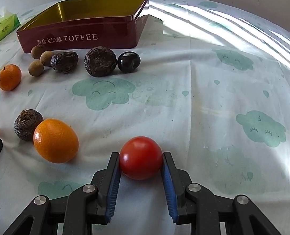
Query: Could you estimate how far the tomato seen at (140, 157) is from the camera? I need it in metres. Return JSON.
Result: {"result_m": 0.104}
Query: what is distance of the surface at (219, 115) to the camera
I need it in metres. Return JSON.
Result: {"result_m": 0.154}
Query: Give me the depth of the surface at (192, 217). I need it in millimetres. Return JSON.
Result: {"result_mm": 65}
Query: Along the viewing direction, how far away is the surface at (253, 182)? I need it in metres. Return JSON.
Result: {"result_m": 0.113}
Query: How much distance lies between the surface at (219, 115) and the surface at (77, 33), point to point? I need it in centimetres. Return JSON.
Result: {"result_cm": 22.2}
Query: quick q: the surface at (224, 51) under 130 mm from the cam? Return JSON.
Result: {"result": false}
